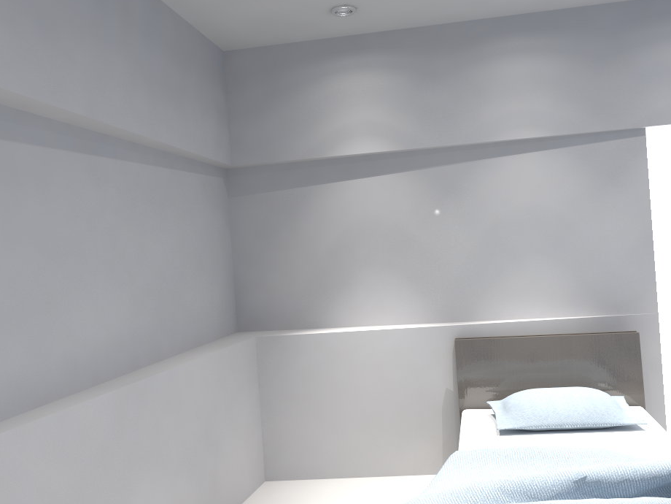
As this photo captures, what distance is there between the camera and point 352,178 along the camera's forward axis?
165 inches

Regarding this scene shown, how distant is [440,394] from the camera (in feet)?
12.9

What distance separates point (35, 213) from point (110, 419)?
0.85 metres

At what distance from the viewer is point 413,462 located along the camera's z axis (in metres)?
3.95

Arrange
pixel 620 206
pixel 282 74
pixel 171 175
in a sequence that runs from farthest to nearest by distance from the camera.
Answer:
pixel 282 74, pixel 620 206, pixel 171 175

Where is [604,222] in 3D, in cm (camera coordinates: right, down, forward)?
(162, -18, 385)

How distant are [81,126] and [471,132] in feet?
7.42

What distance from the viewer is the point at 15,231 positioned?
235 centimetres

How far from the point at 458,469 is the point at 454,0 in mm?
2489

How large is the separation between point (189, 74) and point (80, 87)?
1.15 metres

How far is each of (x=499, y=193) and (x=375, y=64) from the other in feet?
3.66

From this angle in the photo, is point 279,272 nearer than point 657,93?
No

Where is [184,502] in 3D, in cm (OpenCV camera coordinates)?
(-72, 119, 310)

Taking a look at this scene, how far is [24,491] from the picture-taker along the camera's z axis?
2.14 metres

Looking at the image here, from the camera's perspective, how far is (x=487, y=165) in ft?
13.1

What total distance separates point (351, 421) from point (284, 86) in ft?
7.08

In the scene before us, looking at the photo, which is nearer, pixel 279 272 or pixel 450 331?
pixel 450 331

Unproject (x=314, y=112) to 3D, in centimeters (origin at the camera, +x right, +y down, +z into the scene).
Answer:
(-13, -89, 413)

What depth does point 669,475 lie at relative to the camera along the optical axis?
7.14 feet

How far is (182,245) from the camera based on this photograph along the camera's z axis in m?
3.65

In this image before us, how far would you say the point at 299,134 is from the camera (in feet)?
13.6

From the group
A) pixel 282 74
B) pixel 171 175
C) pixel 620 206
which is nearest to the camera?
pixel 171 175
